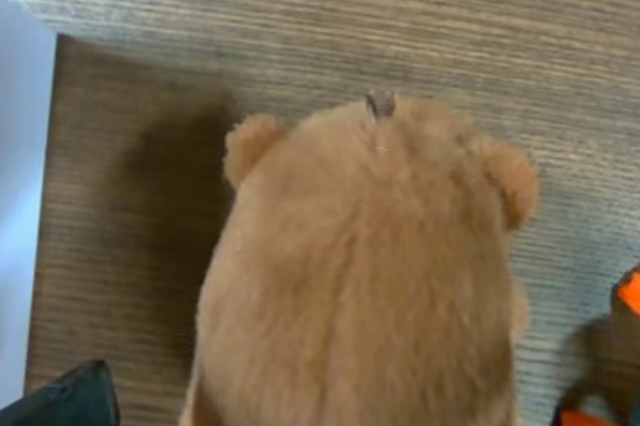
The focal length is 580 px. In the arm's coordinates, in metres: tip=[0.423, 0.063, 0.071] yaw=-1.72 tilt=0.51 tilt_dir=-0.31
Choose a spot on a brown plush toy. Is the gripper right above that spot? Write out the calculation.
Brown plush toy: at (351, 405)
Going straight down, the gripper lands at: (383, 391)
Error right in the picture ≈ -0.006 m
Error up in the picture ≈ 0.000 m
Picture right, in the arm's axes = (cos(yaw), sin(yaw)) = (cos(-1.72), sin(-1.72)) = (-0.149, -0.989)
Picture up, in the arm's axes = (-sin(yaw), cos(yaw)) = (0.989, -0.149)
Move = error right × picture right + error up × picture up = -0.006 × (-0.149, -0.989) + 0.000 × (0.989, -0.149) = (0.001, 0.006) m
New position = tip + move = (0.423, 0.063) + (0.001, 0.006) = (0.424, 0.069) m
Distance to move = √(0.001² + 0.006²) = 0.006 m
Lined up (within 0.02 m)? 0.006 < 0.02, so yes
